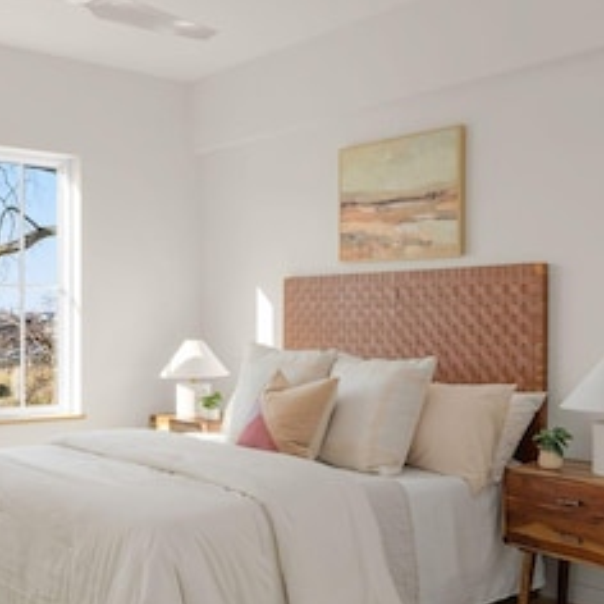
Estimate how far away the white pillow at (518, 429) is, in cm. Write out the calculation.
Opposite edges: (542, 392), (490, 480)
True size: about 43.9 cm
Apparent size = sqrt((542 - 490)^2 + (480 - 392)^2) = 102 px
Focal length: about 890 px
Distance = focal length * true size / apparent size = 890 * 43.9 / 102 = 383.0 cm
